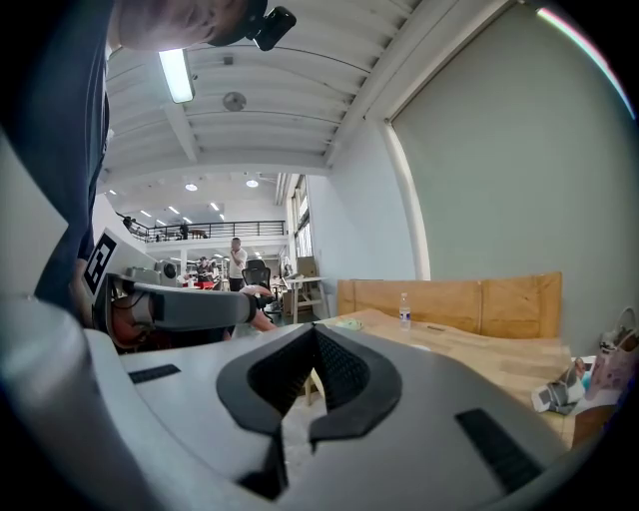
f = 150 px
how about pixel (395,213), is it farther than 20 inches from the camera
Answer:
yes
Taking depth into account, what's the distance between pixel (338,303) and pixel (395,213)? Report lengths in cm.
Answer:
142.1 centimetres
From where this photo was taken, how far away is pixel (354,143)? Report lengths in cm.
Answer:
157.3 centimetres
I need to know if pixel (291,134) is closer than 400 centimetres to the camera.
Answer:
yes
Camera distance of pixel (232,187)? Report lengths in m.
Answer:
6.061 metres
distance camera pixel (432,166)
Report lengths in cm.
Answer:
90.8 centimetres
